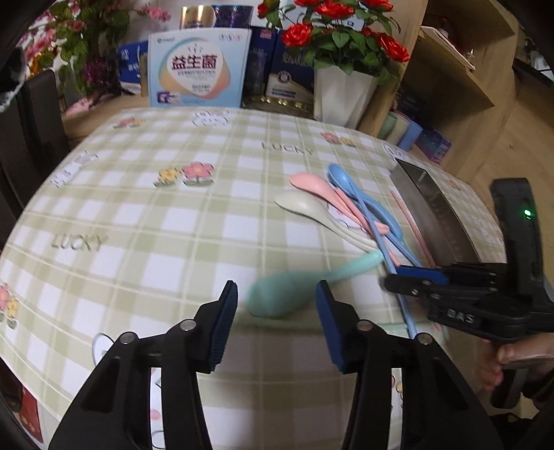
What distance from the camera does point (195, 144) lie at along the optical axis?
1.009 ft

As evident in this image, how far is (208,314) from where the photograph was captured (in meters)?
0.084

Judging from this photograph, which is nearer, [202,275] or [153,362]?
[153,362]

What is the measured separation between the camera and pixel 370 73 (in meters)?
0.345

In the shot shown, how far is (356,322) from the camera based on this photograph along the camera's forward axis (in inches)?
3.07

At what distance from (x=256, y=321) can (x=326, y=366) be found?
0.069 meters

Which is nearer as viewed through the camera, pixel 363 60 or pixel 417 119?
pixel 363 60

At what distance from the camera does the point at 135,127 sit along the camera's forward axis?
0.327m

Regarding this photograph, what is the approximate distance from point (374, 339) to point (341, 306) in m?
0.026

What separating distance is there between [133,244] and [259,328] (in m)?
0.143

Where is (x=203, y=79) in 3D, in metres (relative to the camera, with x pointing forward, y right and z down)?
(0.430, -0.187, -0.391)

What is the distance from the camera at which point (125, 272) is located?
157 millimetres

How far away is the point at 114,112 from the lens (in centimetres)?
44.8

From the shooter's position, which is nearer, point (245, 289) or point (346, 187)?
point (245, 289)

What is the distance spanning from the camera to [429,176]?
0.343 metres

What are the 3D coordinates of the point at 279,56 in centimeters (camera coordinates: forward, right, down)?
(52.0, 1.2, -56.0)

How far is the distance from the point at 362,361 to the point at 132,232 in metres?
0.221
